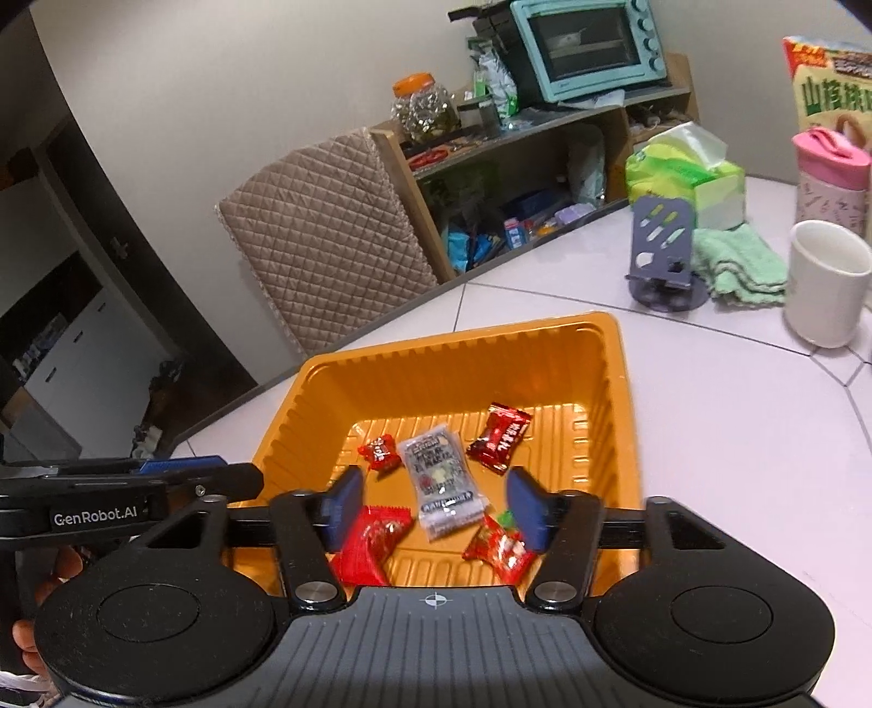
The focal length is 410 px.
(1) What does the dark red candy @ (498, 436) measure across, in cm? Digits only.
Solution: 2.8
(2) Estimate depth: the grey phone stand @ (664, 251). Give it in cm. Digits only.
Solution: 30.7
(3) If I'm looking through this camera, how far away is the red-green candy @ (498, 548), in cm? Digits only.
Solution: 22.8
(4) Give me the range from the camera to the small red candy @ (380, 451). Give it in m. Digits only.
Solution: 0.327
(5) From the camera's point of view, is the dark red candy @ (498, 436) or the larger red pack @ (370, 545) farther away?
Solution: dark red candy
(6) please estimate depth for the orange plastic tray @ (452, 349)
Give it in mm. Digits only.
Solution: 312
